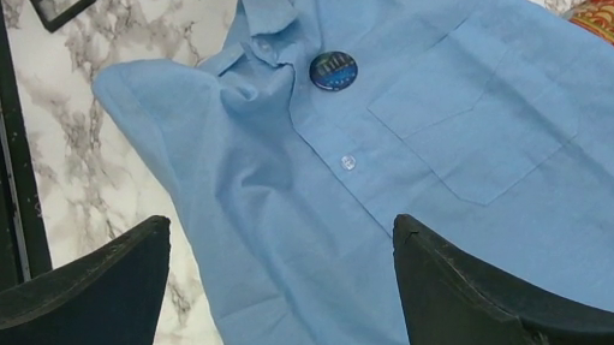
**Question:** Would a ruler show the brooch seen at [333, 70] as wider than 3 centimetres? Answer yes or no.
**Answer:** yes

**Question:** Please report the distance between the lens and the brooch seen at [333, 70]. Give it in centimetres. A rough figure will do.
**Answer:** 43

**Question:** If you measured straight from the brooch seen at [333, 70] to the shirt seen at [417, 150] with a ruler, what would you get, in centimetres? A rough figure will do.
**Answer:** 11

